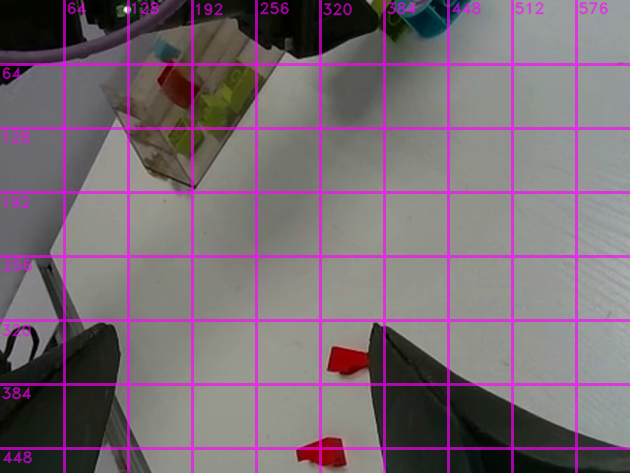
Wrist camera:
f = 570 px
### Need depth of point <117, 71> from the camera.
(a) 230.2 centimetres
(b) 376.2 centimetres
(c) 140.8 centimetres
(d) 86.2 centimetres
(d)

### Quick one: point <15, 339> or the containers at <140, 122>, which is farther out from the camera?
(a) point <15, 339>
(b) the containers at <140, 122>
(a)

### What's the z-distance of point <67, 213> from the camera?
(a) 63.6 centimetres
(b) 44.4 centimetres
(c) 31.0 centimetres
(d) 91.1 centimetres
(d)

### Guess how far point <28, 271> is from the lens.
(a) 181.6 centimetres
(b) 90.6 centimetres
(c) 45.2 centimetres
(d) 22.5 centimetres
(b)

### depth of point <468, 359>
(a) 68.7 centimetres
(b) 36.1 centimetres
(b)

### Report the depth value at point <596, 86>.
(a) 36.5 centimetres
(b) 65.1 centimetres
(a)

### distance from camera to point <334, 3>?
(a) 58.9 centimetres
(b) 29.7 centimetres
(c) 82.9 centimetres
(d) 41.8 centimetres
(d)

